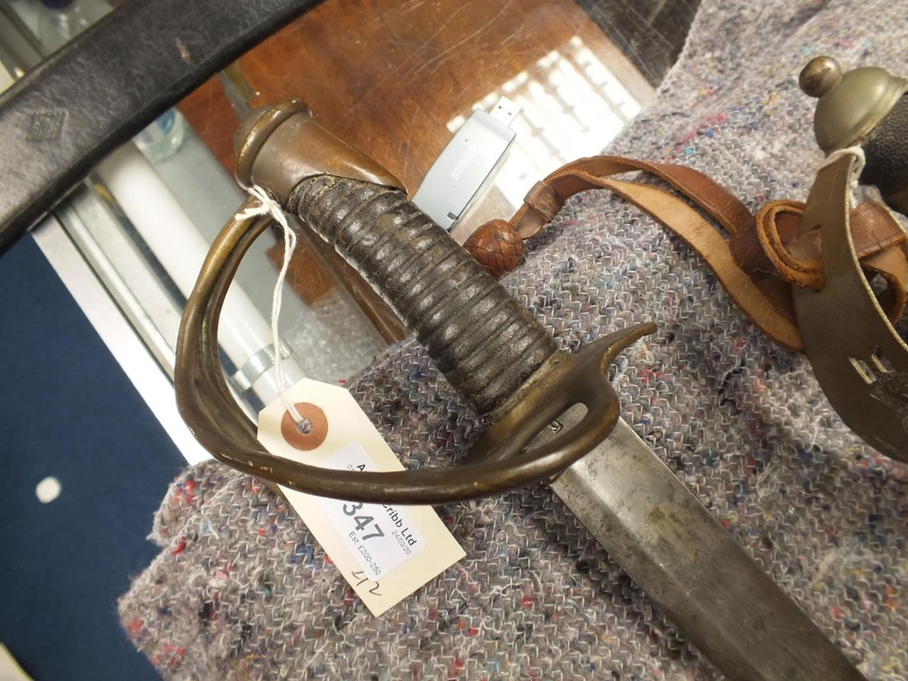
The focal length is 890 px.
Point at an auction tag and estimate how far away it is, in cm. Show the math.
Position in the image: (357, 526)
Edge pixels: (290, 389), (415, 589)
Size in the image = sqrt((415 - 290)^2 + (589 - 389)^2) = 236 px
True size ≈ 8.3 cm
Distance = focal length * true size / size in the image = 890 * 8.3 / 236 = 31.3 cm
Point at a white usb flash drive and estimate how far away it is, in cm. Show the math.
Position in the image: (466, 163)
Edge pixels: (429, 216), (510, 101)
Size in the image = sqrt((510 - 429)^2 + (216 - 101)^2) = 141 px
True size ≈ 6.2 cm
Distance = focal length * true size / size in the image = 890 * 6.2 / 141 = 39.1 cm
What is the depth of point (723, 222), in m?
0.33
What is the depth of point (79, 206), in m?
0.39
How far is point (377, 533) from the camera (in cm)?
31.2
